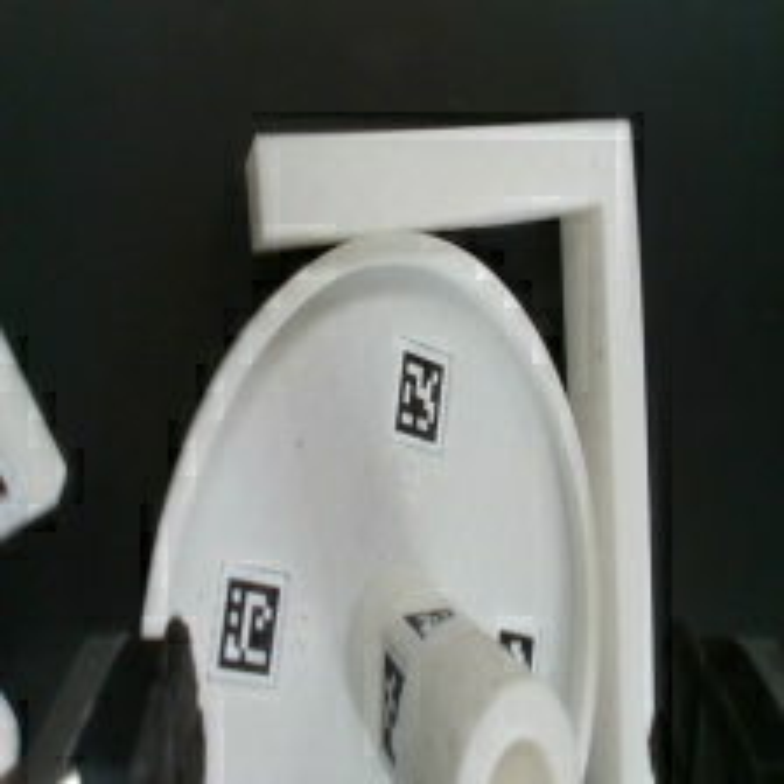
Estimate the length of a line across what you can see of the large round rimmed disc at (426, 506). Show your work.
Physical size: about 18.1 cm
Opposite edges: (161, 519), (587, 499)
Size in pixels = sqrt((587 - 161)^2 + (519 - 499)^2) = 426 px
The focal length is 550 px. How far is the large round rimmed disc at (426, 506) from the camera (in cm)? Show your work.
Distance from the camera = focal length * physical size / size in pixels = 550 * 18.1 / 426 = 23.4 cm
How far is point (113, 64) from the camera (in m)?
0.20
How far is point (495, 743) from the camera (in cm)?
14.8
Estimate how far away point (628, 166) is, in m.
0.25
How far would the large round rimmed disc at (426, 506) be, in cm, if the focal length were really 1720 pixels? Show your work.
Distance from the camera = focal length * physical size / size in pixels = 1720 * 18.1 / 426 = 73.1 cm
